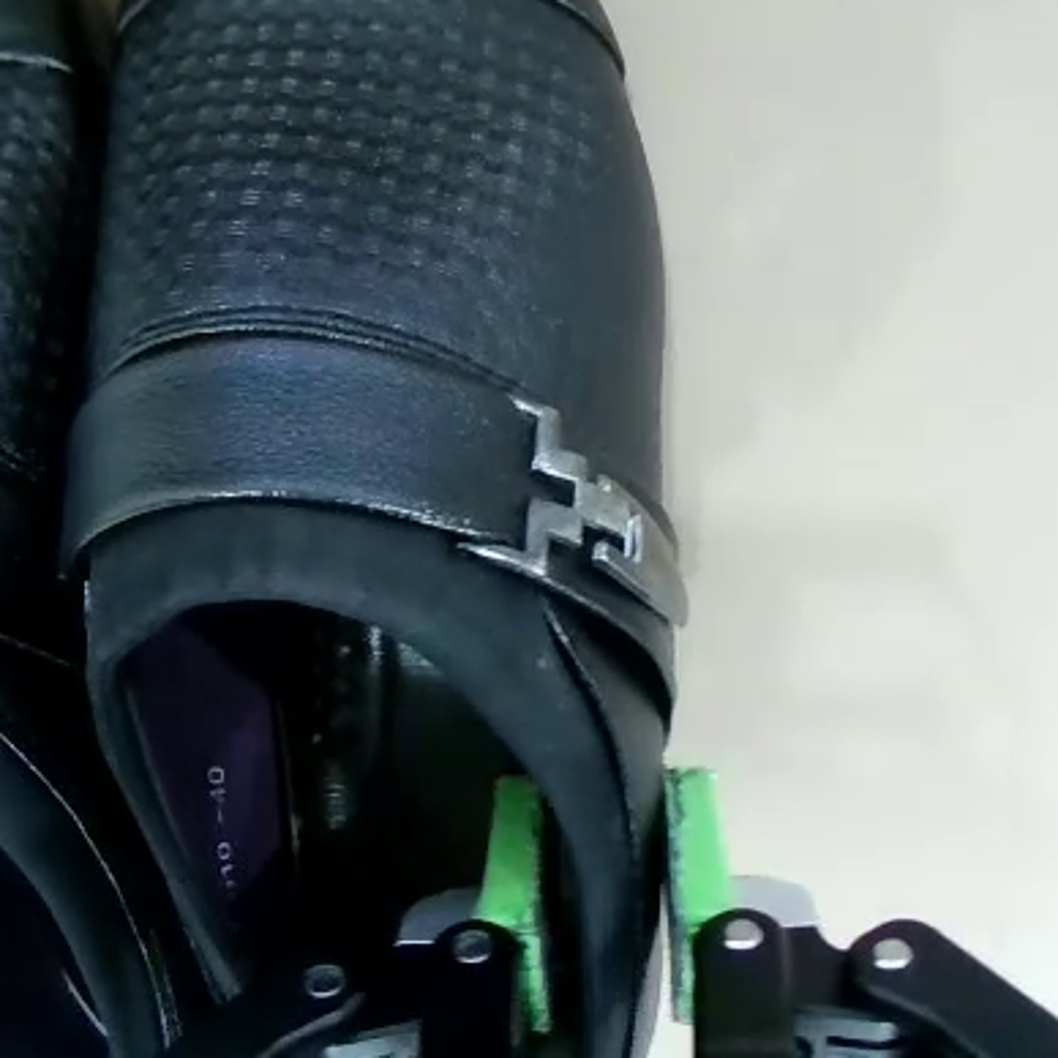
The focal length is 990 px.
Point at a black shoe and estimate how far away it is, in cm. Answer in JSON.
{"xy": [372, 546], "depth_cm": 10.7}
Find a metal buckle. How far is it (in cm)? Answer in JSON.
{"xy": [631, 552], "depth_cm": 12.5}
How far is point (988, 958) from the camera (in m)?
0.19
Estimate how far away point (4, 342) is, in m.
0.14
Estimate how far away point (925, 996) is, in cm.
8.6
